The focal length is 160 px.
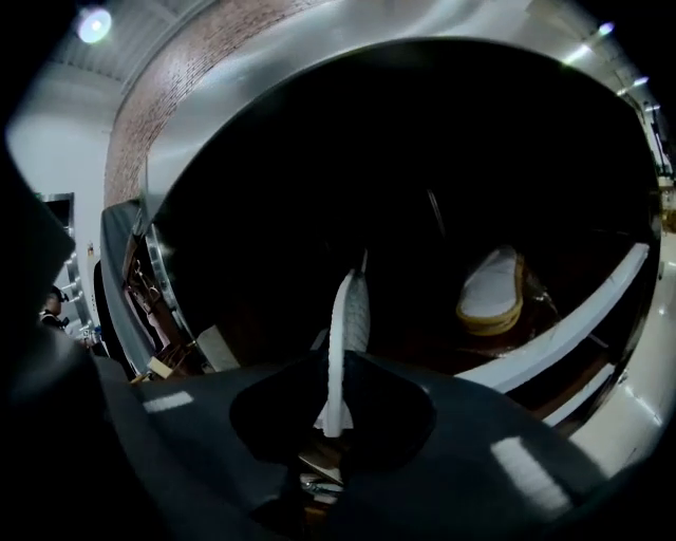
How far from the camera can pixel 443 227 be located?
38.6 cm

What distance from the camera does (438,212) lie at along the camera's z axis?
381mm

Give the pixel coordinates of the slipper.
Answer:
[348,309]

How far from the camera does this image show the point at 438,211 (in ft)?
1.244

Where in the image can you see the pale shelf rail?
(577,321)

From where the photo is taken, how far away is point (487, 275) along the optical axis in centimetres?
17.2
